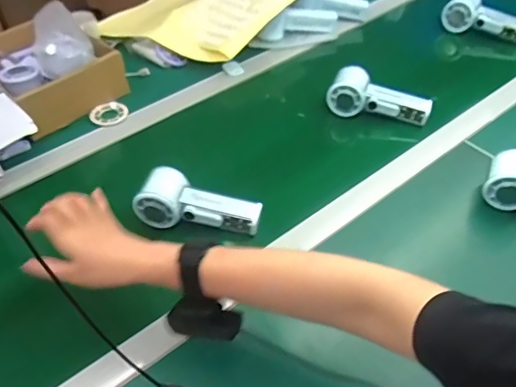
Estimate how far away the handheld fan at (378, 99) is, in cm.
71.0
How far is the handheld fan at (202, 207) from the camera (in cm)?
58.7
